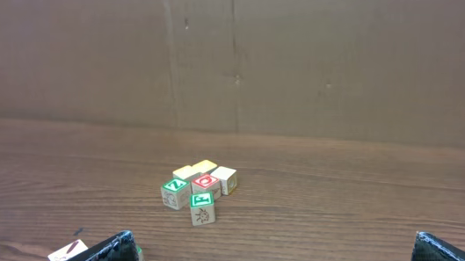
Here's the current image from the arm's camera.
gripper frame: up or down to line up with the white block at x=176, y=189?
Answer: Down.
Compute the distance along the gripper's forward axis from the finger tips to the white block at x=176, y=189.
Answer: 261 mm.
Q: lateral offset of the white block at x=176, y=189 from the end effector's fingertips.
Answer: Left by 136 mm.
